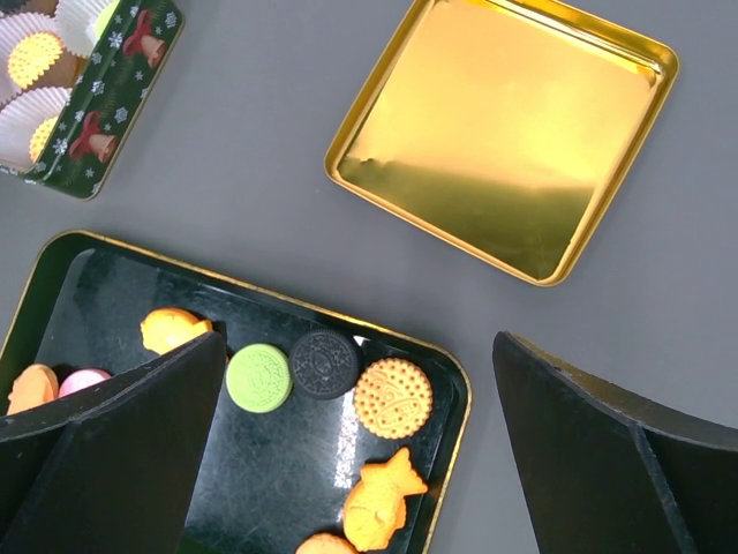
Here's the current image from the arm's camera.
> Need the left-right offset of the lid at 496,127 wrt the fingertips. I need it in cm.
8.9cm right
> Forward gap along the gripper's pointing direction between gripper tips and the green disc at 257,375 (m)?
0.061m
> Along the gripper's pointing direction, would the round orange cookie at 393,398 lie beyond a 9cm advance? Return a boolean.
false
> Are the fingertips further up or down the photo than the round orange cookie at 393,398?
up
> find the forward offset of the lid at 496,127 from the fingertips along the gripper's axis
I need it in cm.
19.0cm
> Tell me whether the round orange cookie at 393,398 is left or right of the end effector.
right
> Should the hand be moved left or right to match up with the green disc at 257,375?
left
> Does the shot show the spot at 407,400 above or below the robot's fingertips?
below
